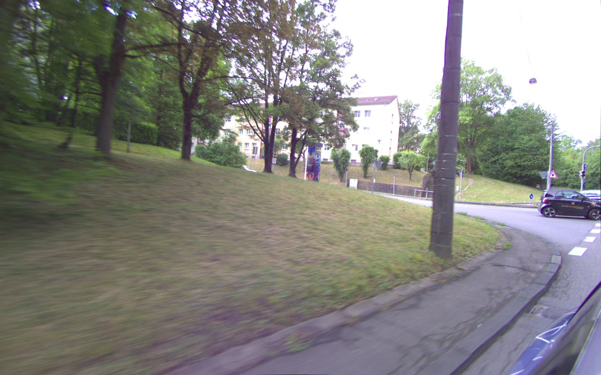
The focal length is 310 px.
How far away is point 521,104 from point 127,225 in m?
63.6

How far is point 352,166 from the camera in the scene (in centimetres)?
4794

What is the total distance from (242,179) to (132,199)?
5.95 meters

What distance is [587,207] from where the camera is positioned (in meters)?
16.0

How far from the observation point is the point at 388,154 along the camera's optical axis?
45527 mm

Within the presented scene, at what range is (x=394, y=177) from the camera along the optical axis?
43531 millimetres

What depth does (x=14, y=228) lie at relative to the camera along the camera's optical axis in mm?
3799

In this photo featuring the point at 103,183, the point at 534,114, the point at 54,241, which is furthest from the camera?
the point at 534,114

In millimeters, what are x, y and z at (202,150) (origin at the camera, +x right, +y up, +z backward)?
(-11606, 3955, -38140)

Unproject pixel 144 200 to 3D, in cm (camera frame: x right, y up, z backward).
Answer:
(-287, -30, -586)

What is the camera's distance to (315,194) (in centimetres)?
1022

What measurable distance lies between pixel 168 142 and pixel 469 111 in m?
45.4

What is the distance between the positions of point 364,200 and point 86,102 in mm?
10908

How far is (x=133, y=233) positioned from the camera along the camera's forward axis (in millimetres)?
4197

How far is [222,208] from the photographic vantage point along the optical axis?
239 inches

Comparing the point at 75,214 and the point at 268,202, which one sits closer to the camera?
the point at 75,214

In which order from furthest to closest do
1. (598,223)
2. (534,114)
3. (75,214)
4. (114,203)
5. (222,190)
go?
(534,114) → (598,223) → (222,190) → (114,203) → (75,214)

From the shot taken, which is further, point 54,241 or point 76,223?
point 76,223

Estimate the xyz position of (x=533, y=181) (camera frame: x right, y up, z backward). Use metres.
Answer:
(39.46, 0.37, -51.63)

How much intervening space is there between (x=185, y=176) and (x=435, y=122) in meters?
57.8

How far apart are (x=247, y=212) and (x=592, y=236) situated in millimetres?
11124

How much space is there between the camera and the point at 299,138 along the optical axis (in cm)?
2126

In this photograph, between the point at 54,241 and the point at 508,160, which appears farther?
the point at 508,160
